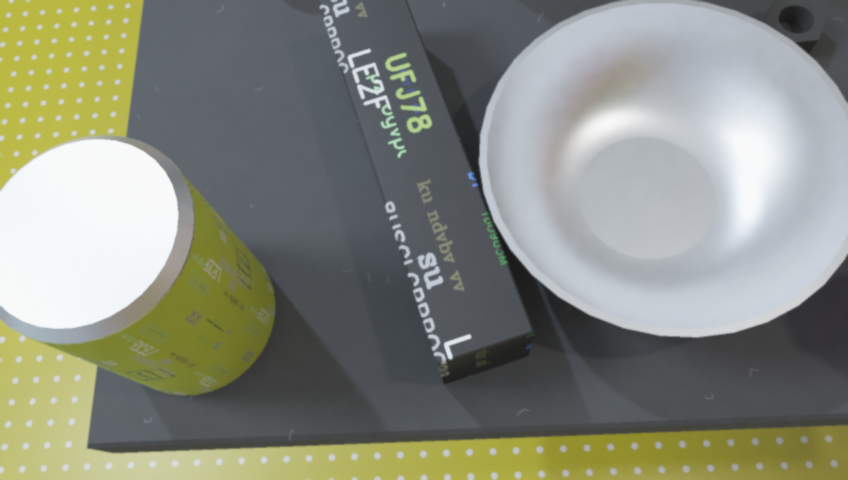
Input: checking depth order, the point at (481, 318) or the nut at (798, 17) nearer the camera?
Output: point at (481, 318)
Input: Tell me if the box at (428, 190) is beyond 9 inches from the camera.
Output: Yes
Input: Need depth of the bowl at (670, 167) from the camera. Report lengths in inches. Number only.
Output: 13.8
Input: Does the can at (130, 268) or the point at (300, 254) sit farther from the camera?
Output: point at (300, 254)
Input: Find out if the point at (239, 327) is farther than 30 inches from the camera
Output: No
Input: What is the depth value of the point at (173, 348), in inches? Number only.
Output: 10.6
